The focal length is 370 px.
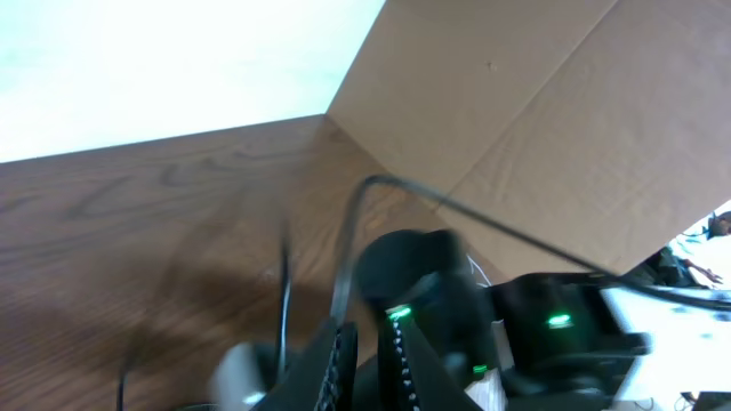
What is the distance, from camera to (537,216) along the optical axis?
34.22 inches

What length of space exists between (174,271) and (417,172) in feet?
2.135

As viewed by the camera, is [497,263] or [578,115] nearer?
[578,115]

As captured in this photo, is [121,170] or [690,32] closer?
[121,170]

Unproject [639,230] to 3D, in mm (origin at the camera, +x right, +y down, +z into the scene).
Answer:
(575, 52, 781)

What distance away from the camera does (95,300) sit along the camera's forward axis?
40.2cm

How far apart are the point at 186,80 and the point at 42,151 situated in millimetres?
216

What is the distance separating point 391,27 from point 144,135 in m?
0.604

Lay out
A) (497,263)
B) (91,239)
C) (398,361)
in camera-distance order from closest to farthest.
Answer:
(398,361), (91,239), (497,263)

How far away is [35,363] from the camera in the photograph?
33.9cm

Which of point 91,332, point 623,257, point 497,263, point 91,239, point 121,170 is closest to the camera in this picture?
point 91,332

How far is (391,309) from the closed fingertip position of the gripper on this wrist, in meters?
0.104

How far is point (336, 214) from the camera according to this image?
750 mm

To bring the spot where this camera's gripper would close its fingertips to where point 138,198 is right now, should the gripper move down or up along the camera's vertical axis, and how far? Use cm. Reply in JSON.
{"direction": "up", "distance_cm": 4.5}

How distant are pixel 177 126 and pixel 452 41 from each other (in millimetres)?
608

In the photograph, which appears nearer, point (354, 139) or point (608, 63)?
point (608, 63)

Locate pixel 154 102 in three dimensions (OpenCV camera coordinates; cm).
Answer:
(-33.1, -16.0, 57.0)

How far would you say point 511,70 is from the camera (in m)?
0.803

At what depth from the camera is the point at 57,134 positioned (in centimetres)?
48.4

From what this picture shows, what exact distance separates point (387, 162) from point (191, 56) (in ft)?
1.838

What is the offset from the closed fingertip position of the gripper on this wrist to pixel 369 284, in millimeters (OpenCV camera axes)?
(2, 13, 122)

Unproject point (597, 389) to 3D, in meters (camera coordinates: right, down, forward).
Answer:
(0.133, 0.107, 0.213)

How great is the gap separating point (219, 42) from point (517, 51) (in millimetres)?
594

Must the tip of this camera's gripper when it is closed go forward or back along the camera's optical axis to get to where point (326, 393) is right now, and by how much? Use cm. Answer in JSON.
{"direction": "back", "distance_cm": 2.9}

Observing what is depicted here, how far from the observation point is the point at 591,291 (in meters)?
0.247

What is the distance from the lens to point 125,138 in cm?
57.2

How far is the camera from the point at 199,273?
49.3cm
